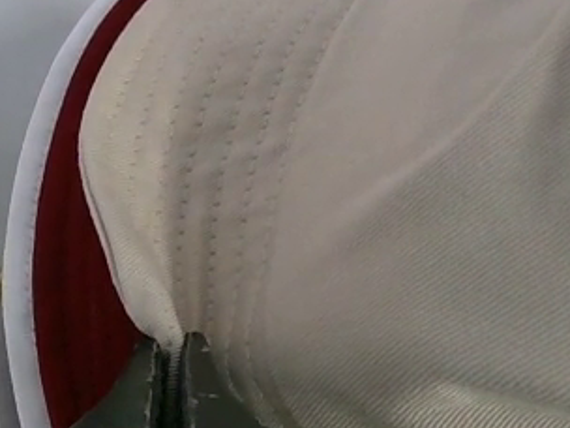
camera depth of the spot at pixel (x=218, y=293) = 14.8 centimetres
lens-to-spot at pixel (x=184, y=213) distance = 15.8 centimetres
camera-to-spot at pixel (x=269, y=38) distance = 17.3 centimetres
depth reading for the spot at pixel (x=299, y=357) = 13.2 centimetres
